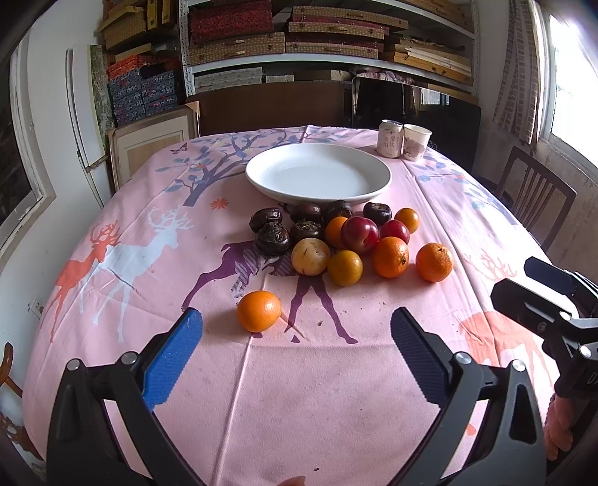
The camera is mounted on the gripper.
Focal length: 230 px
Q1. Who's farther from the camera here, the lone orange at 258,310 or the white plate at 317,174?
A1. white plate

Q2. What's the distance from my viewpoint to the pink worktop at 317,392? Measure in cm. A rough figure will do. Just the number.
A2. 15

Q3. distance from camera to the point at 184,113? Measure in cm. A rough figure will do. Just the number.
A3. 101

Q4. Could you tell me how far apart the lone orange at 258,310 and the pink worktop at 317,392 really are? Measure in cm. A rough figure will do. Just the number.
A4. 8

